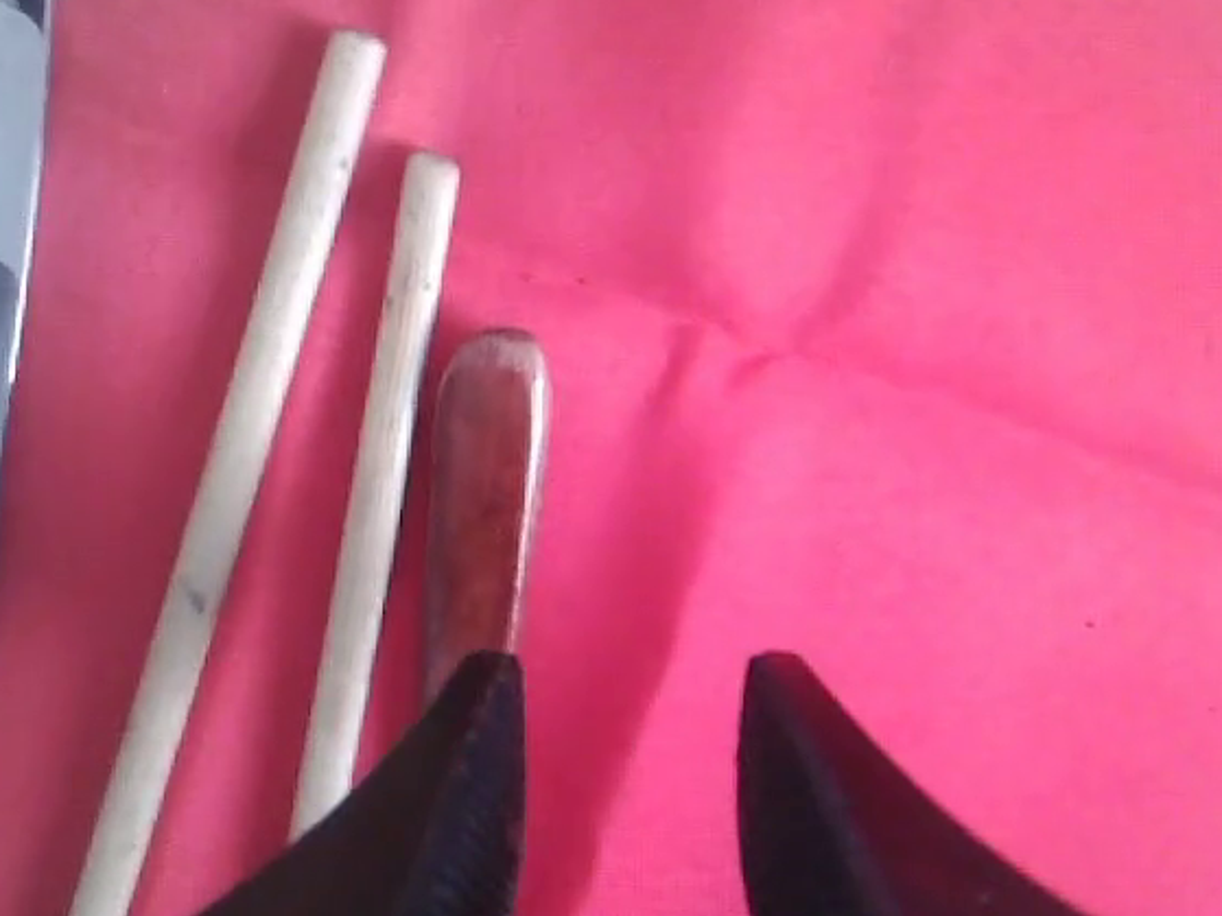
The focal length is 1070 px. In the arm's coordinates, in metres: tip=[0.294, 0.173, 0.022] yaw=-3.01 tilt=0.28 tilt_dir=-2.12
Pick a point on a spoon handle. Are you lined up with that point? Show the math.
Spoon handle: pixel (484, 497)
Where the gripper would land: (590, 635)
Gap right in the picture ≈ -0.015 m
Gap up in the picture ≈ 0.021 m
Picture right, in the arm's axes = (cos(yaw), sin(yaw)) = (cos(-3.01), sin(-3.01)) = (-0.991, -0.131)
Picture up, in the arm's axes = (-sin(yaw), cos(yaw)) = (0.131, -0.991)
Move = gap right · picture right + gap up · picture up = -0.015 · (-0.991, -0.131) + 0.021 · (0.131, -0.991) = (0.018, -0.019) m
New position = tip + move = (0.294, 0.173) + (0.018, -0.019) = (0.312, 0.154) m
Length of the move = √(0.018² + (-0.019)²) = 0.026 m
Lined up (within 0.02 m)? 0.026 ≥ 0.02, so no
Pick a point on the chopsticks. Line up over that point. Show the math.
Chopsticks: pixel (381, 453)
Where the gripper would land: (590, 635)
Gap right in the picture ≈ -0.029 m
Gap up in the picture ≈ 0.027 m
Picture right, in the arm's axes = (cos(yaw), sin(yaw)) = (cos(-3.01), sin(-3.01)) = (-0.991, -0.131)
Picture up, in the arm's axes = (-sin(yaw), cos(yaw)) = (0.131, -0.991)
Move = gap right · picture right + gap up · picture up = -0.029 · (-0.991, -0.131) + 0.027 · (0.131, -0.991) = (0.032, -0.023) m
New position = tip + move = (0.294, 0.173) + (0.032, -0.023) = (0.326, 0.150) m
Length of the move = √(0.032² + (-0.023)²) = 0.039 m
Lined up before the move (within 0.02 m)? 0.039 ≥ 0.02, so no
